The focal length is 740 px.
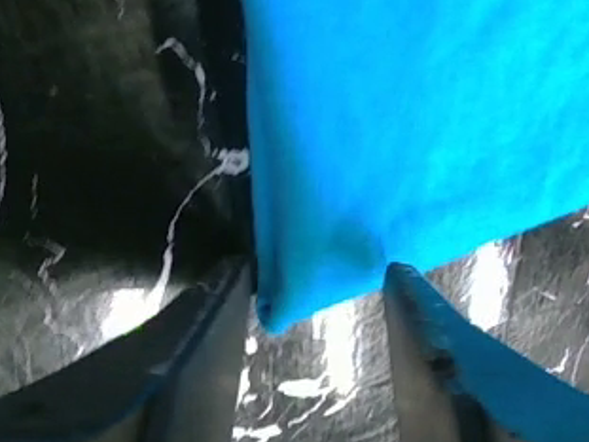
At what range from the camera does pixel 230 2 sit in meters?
0.121

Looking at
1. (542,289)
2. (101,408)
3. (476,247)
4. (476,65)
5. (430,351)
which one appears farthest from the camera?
(542,289)

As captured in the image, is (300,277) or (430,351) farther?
(300,277)

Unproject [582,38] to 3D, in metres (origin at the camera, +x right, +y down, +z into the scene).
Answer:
(0.062, -0.039, 0.156)

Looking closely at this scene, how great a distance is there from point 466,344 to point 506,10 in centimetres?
7.5

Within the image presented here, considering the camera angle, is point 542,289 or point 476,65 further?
point 542,289

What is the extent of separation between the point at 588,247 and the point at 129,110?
0.152 meters

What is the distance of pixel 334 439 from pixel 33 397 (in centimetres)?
13.4

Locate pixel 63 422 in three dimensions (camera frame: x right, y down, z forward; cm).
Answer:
(-2.2, 1.9, 7.2)

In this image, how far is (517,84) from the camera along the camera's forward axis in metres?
0.154

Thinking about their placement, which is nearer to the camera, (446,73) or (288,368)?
(446,73)

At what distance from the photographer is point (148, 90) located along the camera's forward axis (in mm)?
122

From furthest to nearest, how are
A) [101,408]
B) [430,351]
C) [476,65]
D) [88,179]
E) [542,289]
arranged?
[542,289] > [476,65] > [88,179] > [430,351] > [101,408]

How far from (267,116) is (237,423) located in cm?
8.2

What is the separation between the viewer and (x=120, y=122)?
0.403 feet

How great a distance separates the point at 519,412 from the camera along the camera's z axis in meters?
0.077

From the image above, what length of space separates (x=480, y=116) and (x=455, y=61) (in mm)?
16

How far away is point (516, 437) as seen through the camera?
0.063 metres

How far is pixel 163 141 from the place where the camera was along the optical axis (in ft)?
0.423

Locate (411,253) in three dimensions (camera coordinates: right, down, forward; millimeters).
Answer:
(26, 7, 163)

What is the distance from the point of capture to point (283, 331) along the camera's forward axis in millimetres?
170

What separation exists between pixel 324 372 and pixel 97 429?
0.402ft

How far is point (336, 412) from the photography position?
197 millimetres
